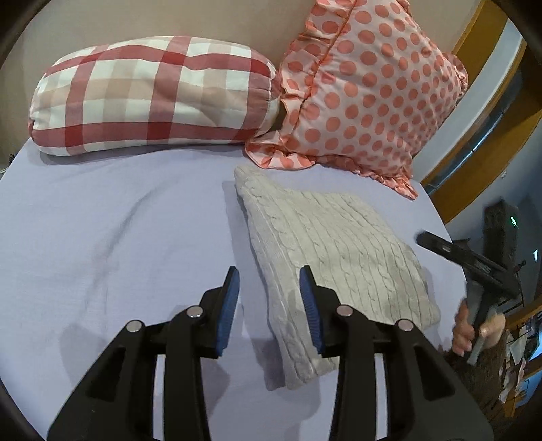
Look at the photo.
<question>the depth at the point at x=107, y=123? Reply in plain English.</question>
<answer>The distance between the lens and the point at x=107, y=123 is 18.7 cm.</answer>
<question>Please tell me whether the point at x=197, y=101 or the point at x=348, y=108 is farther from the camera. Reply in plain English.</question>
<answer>Checking the point at x=197, y=101 against the point at x=348, y=108, the farther from the camera turns out to be the point at x=348, y=108.</answer>
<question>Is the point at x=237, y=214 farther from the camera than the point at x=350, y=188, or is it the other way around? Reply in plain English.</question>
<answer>Of the point at x=237, y=214 and the point at x=350, y=188, the more distant from the viewpoint is the point at x=350, y=188.</answer>
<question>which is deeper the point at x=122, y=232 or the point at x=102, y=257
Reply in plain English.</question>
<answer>Looking at the point at x=122, y=232 and the point at x=102, y=257, the one further back is the point at x=122, y=232.</answer>
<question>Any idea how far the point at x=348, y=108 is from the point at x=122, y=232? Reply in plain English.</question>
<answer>A string stretched from the point at x=348, y=108 to the point at x=122, y=232 would measure 38.2 cm.</answer>
